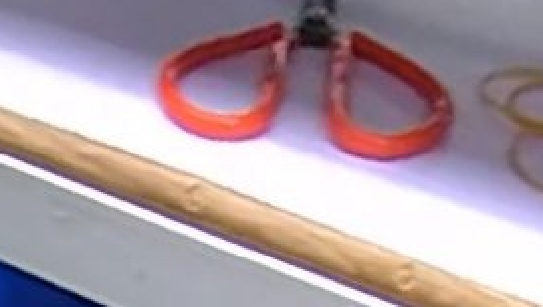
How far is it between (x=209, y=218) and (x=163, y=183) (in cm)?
1.8

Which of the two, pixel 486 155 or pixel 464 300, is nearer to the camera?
pixel 464 300

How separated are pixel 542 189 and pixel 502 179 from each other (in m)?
0.012

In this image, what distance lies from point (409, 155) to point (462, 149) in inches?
0.71

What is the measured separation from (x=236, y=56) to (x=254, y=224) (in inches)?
3.62

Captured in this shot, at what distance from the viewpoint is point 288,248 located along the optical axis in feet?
1.105

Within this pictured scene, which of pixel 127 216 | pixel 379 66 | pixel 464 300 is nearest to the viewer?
pixel 464 300

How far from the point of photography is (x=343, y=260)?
333 mm

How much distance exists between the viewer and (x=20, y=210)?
0.376 m

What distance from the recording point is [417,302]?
0.326 meters

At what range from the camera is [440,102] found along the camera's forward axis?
0.390m

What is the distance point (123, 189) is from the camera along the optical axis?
35.9 cm

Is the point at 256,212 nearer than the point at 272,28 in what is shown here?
Yes

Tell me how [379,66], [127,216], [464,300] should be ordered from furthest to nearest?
1. [379,66]
2. [127,216]
3. [464,300]

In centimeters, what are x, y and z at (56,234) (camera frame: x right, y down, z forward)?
(-6.6, 2.5, 37.4)

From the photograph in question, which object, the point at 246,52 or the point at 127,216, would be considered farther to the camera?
the point at 246,52

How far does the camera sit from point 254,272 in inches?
13.14

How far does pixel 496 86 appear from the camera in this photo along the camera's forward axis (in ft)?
1.383

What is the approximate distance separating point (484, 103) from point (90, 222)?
0.460 feet

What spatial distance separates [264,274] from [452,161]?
0.077 meters

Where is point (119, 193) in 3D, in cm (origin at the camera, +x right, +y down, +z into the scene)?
(-4.5, 1.2, 36.2)

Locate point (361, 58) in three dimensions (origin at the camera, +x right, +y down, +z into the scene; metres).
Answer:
(0.031, -0.033, 0.413)

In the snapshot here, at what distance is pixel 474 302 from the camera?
0.319 metres
